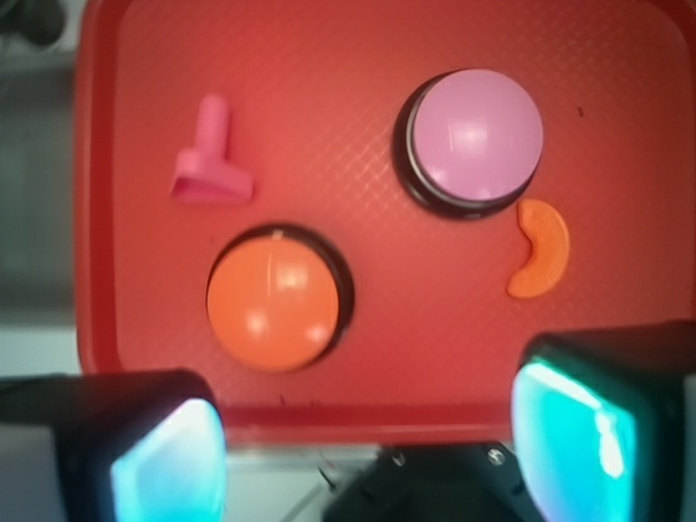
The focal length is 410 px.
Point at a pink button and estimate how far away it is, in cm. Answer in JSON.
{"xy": [477, 123], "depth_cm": 21.6}
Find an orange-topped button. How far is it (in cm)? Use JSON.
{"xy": [281, 291], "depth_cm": 21.2}
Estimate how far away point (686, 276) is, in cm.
26.1
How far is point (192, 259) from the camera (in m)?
0.246
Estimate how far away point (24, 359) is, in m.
0.251
